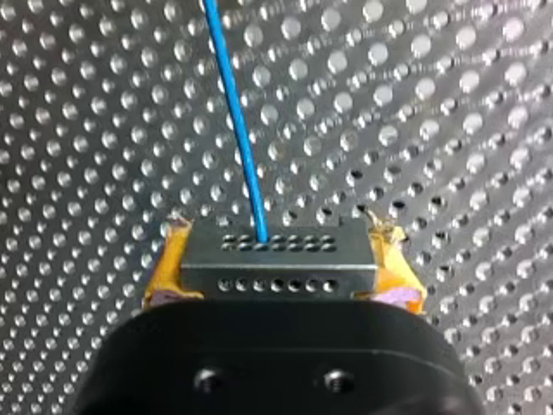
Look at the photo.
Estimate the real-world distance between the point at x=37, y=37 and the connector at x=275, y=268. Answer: Approximately 267 millimetres
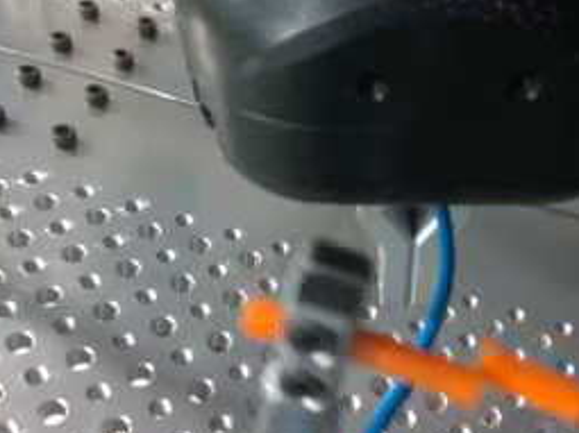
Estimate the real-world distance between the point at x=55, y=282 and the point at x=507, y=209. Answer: Approximately 197 millimetres
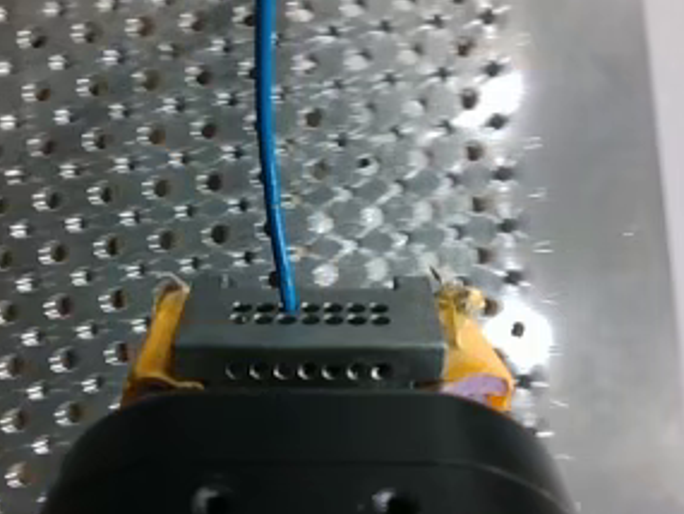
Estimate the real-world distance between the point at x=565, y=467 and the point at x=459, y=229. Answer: Approximately 103 millimetres
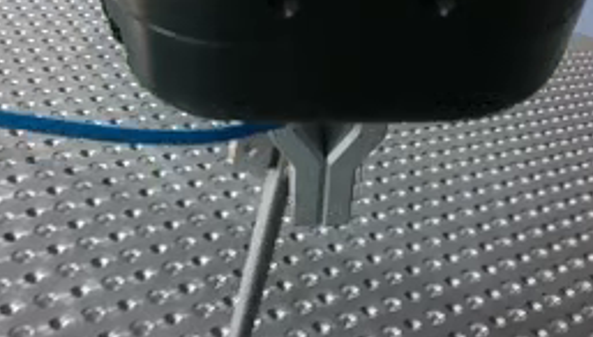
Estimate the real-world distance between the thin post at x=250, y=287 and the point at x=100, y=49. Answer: Approximately 311 millimetres
